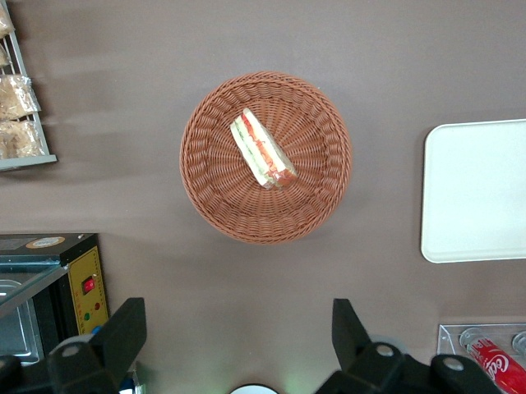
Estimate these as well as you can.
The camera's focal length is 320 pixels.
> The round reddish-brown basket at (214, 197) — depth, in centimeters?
59.4 centimeters
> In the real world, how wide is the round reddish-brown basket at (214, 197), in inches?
11.4 inches
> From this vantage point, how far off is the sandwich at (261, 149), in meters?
0.492 meters
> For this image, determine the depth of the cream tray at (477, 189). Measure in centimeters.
59.5 centimeters
